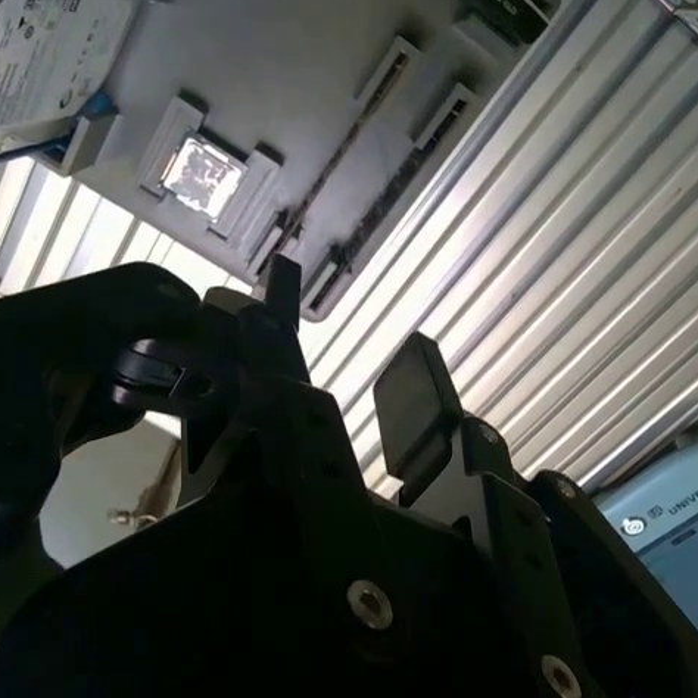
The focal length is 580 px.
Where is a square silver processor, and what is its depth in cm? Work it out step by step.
Location: (202, 175)
Edges: (172, 157), (232, 195)
Apparent size = √((232 - 172)² + (195 - 157)²) = 71 px
Real size ≈ 3.6 cm
Distance from the camera = focal length · real size / apparent size = 580 · 3.6 / 71 = 29.4 cm
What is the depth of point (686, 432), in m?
0.397
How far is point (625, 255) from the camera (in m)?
0.343
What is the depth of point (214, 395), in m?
0.104
